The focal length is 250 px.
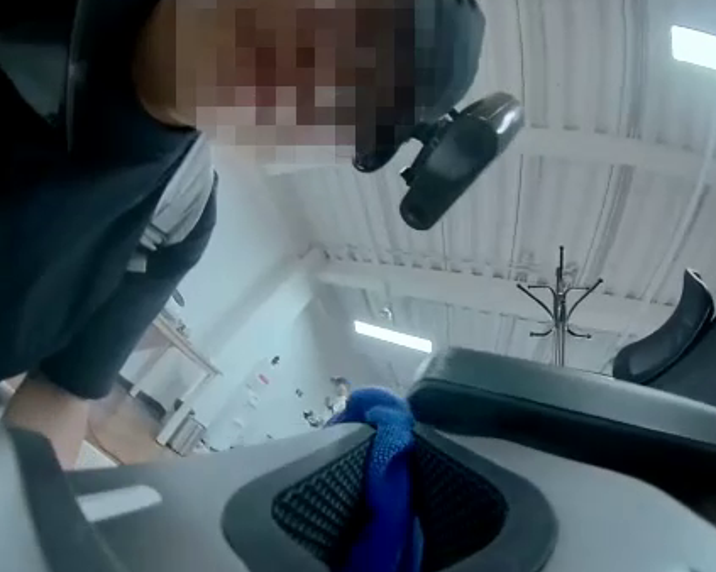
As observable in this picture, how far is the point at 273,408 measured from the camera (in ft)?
12.31

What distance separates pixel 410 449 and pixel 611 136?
7.053ft

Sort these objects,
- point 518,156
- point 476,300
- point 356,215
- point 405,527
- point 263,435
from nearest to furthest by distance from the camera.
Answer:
point 405,527 → point 518,156 → point 476,300 → point 356,215 → point 263,435

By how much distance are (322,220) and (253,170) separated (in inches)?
41.80

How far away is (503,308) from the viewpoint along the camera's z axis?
7.435ft

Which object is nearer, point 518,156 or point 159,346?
point 518,156

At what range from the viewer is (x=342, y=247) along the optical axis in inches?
140.71

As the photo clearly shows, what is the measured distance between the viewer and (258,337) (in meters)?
3.27

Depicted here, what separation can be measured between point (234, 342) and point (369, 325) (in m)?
1.77

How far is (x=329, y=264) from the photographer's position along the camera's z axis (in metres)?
3.87

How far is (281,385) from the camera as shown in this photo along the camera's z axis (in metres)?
3.81

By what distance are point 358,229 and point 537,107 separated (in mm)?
2261

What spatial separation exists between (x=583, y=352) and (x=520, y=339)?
2.527ft

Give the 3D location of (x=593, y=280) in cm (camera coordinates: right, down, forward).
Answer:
(219.3, -8.7, 181.2)

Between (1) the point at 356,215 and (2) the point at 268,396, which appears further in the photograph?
(2) the point at 268,396

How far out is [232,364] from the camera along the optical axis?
9.902ft

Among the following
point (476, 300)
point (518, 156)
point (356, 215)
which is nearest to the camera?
point (518, 156)

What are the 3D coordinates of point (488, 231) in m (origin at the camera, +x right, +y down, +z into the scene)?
(1.220, -0.538, 2.205)

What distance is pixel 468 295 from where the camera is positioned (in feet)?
8.35

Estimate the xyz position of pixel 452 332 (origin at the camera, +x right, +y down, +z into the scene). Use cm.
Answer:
(129.2, 63.8, 330.1)

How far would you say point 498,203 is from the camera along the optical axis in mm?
1971

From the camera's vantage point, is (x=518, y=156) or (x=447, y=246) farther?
(x=447, y=246)

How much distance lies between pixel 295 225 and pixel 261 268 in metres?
0.76
